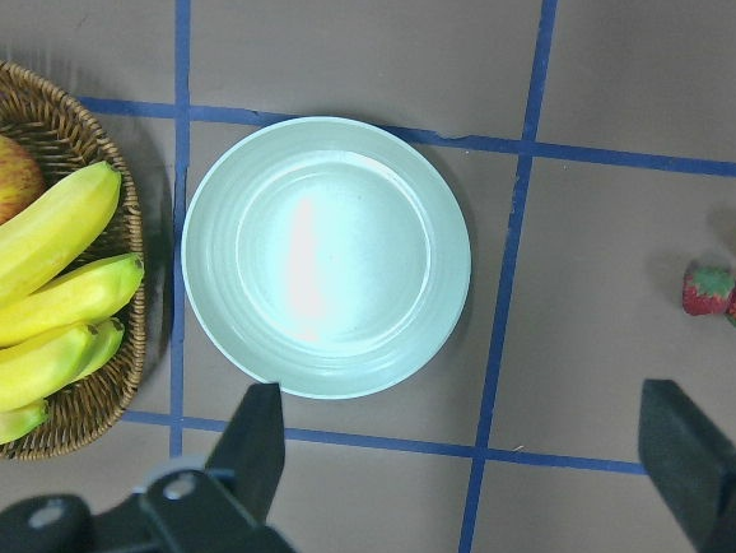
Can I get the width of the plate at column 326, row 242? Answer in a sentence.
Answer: From the image, the width of the plate at column 326, row 242 is estimated at 19.6 centimetres.
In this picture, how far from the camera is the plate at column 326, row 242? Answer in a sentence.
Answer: The camera is separated from the plate at column 326, row 242 by 42.2 centimetres.
